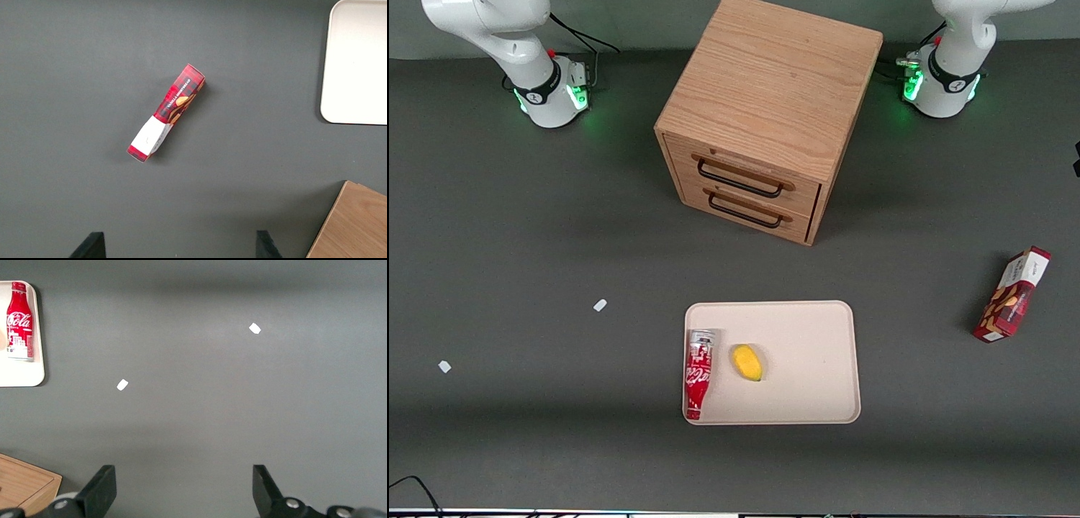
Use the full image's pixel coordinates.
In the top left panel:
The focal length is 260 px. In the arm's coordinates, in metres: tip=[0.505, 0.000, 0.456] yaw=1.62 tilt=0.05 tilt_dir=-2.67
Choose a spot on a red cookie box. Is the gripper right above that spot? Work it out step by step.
Red cookie box: pixel (167, 111)
Where the gripper would land: (195, 148)
Error right in the image: about -0.048 m
Error up in the image: about 0.084 m
Image right, in the arm's axes = (cos(yaw), sin(yaw)) = (cos(1.62), sin(1.62)) = (-0.049, 0.999)
Image up, in the arm's axes = (-sin(yaw), cos(yaw)) = (-0.999, -0.049)
Move = error right * image right + error up * image up = -0.048 * (-0.049, 0.999) + 0.084 * (-0.999, -0.049) = (-0.082, -0.052) m
Target = tip + move = (0.505, 0.000) + (-0.082, -0.052) = (0.423, -0.052) m
Length of the move = sqrt((-0.082)^2 + (-0.052)^2) = 0.097 m
Lined up (within 0.02 m)? 0.097 >= 0.02, so no
